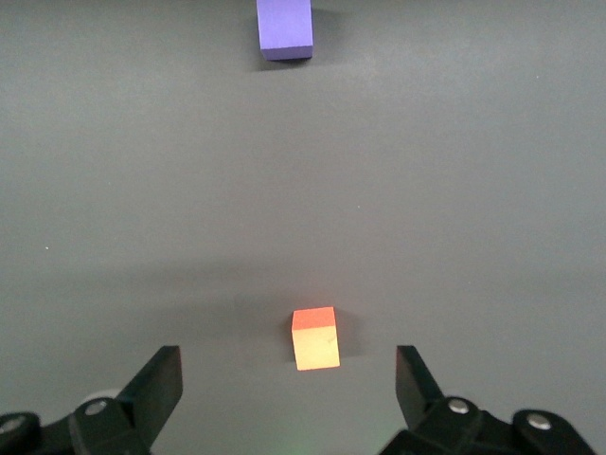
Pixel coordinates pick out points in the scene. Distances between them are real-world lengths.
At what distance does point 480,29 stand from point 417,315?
404 millimetres

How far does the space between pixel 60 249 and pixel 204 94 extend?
31.9 cm

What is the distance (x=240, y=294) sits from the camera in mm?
556

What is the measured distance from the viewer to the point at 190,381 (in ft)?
1.95

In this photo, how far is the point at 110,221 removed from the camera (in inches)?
20.98

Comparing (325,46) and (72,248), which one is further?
(72,248)

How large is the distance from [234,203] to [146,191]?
0.13 meters

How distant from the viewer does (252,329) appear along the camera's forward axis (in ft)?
1.87

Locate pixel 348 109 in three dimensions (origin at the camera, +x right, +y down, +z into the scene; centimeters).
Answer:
(5.9, -16.1, 49.4)

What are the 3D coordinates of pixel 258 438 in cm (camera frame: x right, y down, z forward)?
(-8.0, 35.4, 61.6)

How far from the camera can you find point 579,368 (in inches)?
22.71

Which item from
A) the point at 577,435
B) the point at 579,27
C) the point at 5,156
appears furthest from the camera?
the point at 5,156

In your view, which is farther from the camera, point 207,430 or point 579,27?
point 207,430

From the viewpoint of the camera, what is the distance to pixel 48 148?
509 mm

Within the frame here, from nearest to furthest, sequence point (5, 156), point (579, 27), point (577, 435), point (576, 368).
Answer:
point (577, 435)
point (579, 27)
point (5, 156)
point (576, 368)

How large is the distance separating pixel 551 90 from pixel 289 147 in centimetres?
35.9

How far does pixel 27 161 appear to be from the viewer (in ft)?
1.69

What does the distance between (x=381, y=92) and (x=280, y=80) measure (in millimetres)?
135

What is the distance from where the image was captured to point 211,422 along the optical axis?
0.61m

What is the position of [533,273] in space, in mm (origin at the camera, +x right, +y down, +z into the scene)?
(340, 66, 542)

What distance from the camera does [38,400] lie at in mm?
604

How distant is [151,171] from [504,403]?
659mm

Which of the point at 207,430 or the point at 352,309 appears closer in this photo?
the point at 352,309
